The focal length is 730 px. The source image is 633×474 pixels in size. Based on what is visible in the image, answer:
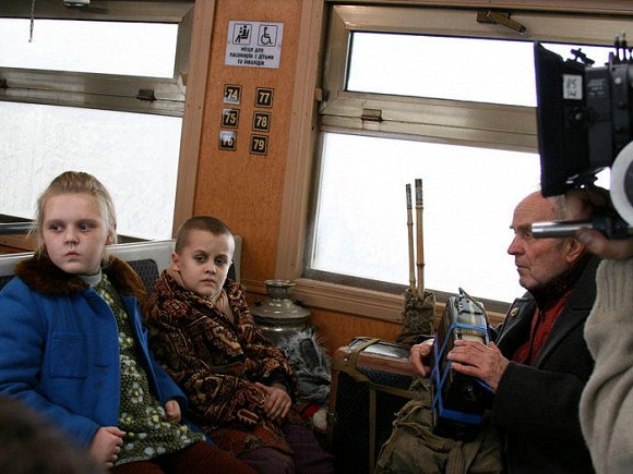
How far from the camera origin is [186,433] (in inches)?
80.4

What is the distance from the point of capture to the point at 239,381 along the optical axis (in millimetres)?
2302

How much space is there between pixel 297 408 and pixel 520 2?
5.90ft

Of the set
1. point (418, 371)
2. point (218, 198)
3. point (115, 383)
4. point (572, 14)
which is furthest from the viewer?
point (218, 198)

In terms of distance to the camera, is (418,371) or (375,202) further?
(375,202)

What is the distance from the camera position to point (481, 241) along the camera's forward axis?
309cm

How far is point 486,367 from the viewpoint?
5.64 feet

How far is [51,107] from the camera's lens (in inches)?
154

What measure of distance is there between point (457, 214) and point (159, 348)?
1457 mm

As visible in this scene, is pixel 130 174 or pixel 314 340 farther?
pixel 130 174

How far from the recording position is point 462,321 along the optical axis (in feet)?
6.42

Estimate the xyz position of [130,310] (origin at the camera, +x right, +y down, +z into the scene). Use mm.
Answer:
(-534, 210, 2099)

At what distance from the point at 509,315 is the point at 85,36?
2738mm

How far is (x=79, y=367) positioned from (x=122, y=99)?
211 centimetres

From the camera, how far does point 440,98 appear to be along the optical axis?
307cm

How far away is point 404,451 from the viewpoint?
75.3 inches

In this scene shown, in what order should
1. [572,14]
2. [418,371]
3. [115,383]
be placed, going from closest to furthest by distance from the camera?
[115,383], [418,371], [572,14]

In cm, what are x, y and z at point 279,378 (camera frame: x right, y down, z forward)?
(-12, 48, 248)

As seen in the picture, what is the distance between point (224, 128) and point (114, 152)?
0.75 metres

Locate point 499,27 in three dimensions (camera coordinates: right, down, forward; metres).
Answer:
(0.74, -0.85, 2.94)

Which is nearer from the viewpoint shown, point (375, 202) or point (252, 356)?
point (252, 356)

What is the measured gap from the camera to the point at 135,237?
3722mm

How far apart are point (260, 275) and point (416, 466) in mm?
1586
